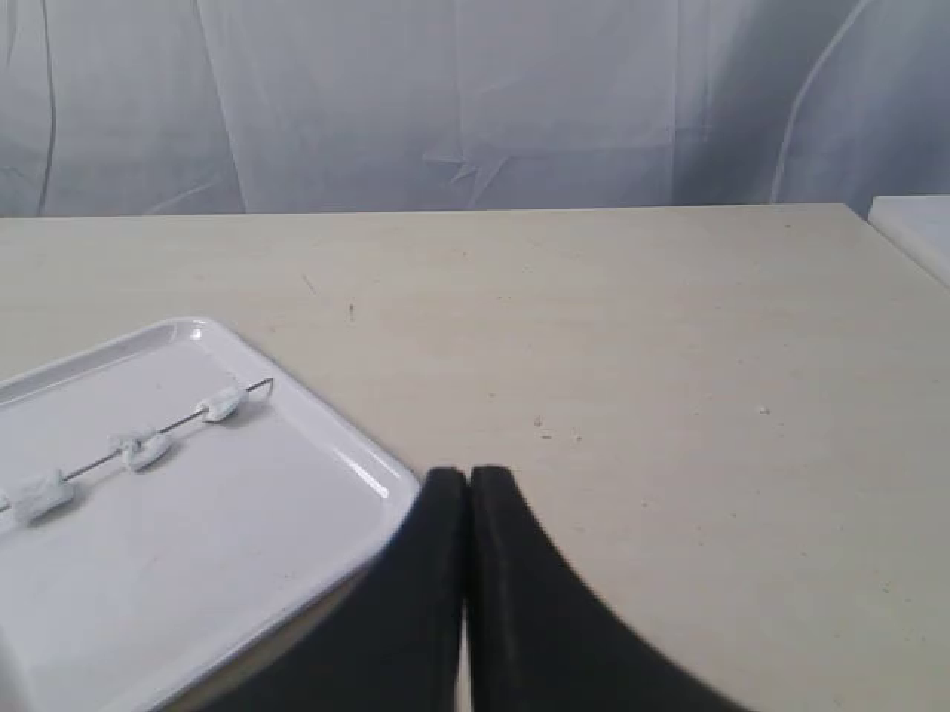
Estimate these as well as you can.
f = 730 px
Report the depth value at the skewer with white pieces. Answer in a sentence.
The camera is separated from the skewer with white pieces by 36.4 cm.
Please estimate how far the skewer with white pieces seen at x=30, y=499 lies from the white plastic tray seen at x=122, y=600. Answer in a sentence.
The skewer with white pieces seen at x=30, y=499 and the white plastic tray seen at x=122, y=600 are 8.6 cm apart.
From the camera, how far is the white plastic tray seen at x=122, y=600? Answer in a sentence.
The estimated depth of the white plastic tray seen at x=122, y=600 from the camera is 32.0 cm.
